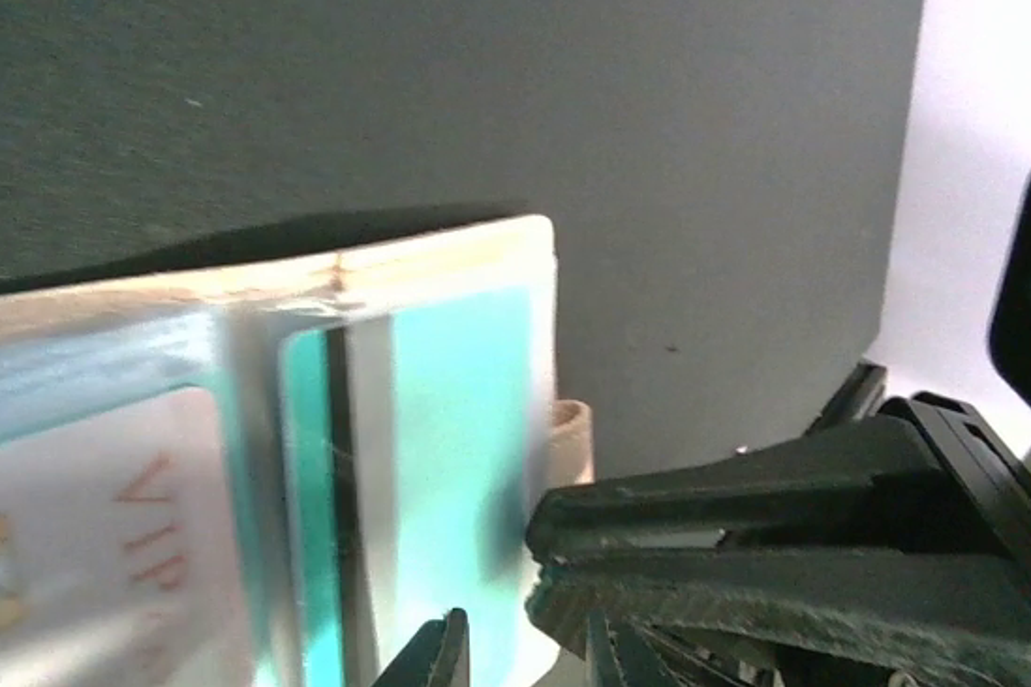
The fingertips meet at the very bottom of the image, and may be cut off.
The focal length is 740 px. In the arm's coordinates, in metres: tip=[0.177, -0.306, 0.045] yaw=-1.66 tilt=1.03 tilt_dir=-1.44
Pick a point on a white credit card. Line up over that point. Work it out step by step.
White credit card: pixel (85, 622)
Where the gripper would land: (378, 601)
Offset right in the image ≈ -0.040 m
Offset up in the image ≈ 0.018 m (measured parallel to the ground, though from here the point appears below the landing spot)
Image right, in the arm's axes = (cos(yaw), sin(yaw)) = (cos(-1.66), sin(-1.66)) = (-0.089, -0.996)
Image up, in the arm's axes = (-sin(yaw), cos(yaw)) = (0.996, -0.089)
Move = offset right × image right + offset up × image up = -0.040 × (-0.089, -0.996) + 0.018 × (0.996, -0.089) = (0.021, 0.038) m
Goal = tip + move = (0.177, -0.306) + (0.021, 0.038) = (0.198, -0.268) m
Length of the move = √(0.021² + 0.038²) = 0.043 m
Lined up to begin with (within 0.02 m)? 0.043 ≥ 0.02, so no
